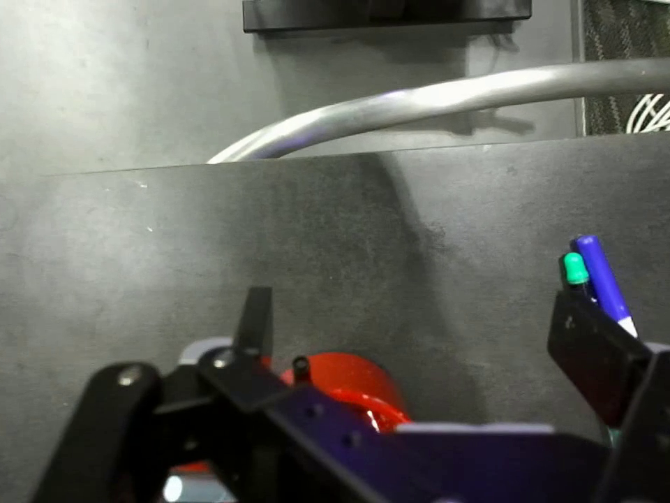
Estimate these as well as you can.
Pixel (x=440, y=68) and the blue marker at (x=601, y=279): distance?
0.938 m
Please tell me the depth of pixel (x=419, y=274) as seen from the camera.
0.281 m
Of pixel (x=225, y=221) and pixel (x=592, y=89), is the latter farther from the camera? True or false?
True
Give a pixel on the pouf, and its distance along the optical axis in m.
Not in this picture
